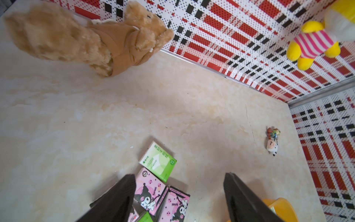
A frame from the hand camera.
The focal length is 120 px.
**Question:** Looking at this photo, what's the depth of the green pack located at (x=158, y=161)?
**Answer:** 28.2 centimeters.

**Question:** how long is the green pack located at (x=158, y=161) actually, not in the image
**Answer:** I'd say 7.2 centimeters.

